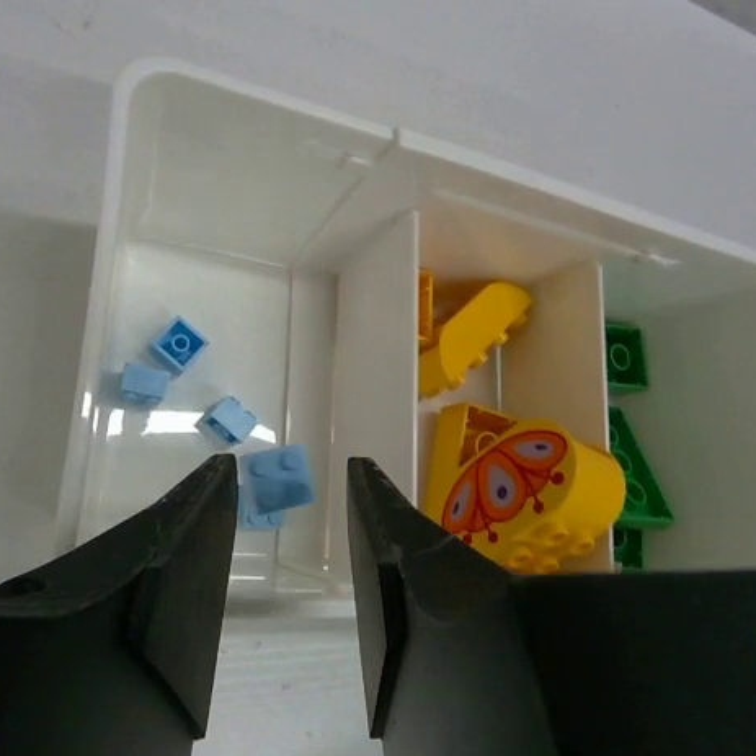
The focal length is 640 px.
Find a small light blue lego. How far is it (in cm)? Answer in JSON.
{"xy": [178, 346], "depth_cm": 24.5}
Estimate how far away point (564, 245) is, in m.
0.247
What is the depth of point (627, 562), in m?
0.296
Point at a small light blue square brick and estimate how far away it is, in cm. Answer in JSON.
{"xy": [142, 384], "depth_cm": 22.7}
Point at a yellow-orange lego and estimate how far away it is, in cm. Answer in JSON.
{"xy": [493, 311], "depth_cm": 27.1}
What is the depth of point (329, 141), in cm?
19.3
